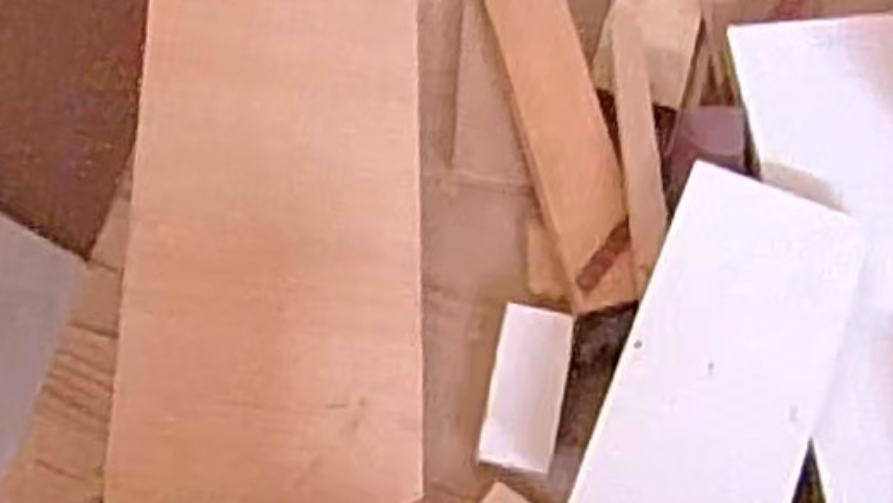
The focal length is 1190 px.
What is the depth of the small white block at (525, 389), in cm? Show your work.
Edge pixels: (542, 308), (511, 471)
Physical size ≈ 10.0 cm
Size in the image = √((542 - 511)² + (471 - 308)²) = 166 px
Distance = focal length · physical size / size in the image = 1190 · 10.0 / 166 = 71.7 cm
